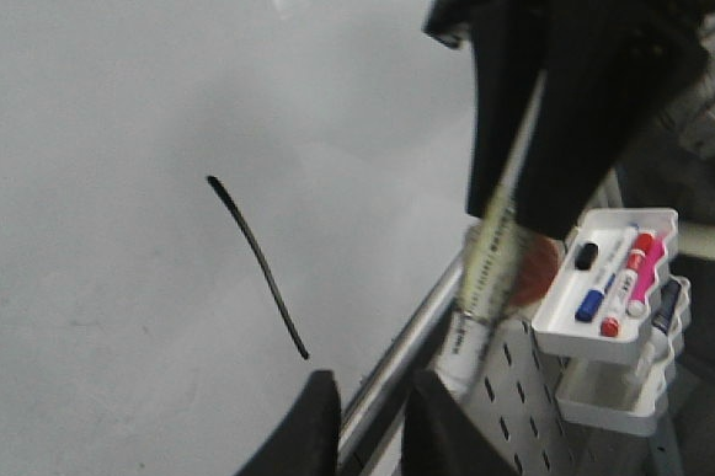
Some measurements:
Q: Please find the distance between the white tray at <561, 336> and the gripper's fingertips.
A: 42.2 centimetres
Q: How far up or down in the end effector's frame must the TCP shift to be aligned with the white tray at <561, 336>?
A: 17.9 centimetres down
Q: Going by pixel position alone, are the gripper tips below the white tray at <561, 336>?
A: yes
